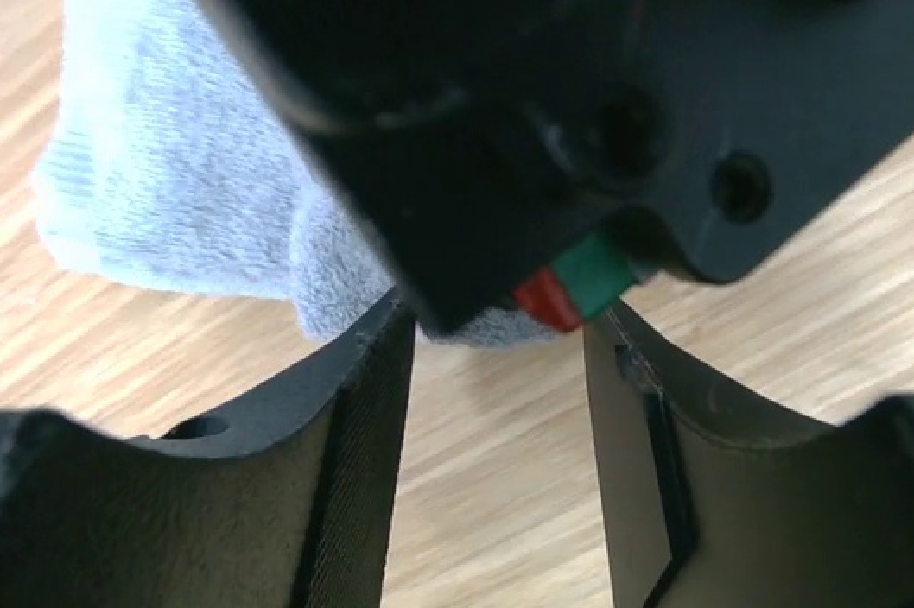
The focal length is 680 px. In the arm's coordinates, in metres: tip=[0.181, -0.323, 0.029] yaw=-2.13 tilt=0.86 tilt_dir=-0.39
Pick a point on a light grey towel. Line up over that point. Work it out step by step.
Light grey towel: pixel (175, 185)
Where the gripper would land: (518, 296)
Gap right in the picture ≈ -0.076 m
Gap up in the picture ≈ 0.027 m
Picture right, in the arm's axes = (cos(yaw), sin(yaw)) = (cos(-2.13), sin(-2.13)) = (-0.531, -0.848)
Picture up, in the arm's axes = (-sin(yaw), cos(yaw)) = (0.848, -0.531)
Move = gap right × picture right + gap up × picture up = -0.076 × (-0.531, -0.848) + 0.027 × (0.848, -0.531) = (0.063, 0.050) m
Target = tip + move = (0.181, -0.323) + (0.063, 0.050) = (0.244, -0.273) m
Distance to move = √(0.063² + 0.050²) = 0.080 m
Lined up before the move (within 0.02 m)? 0.080 ≥ 0.02, so no
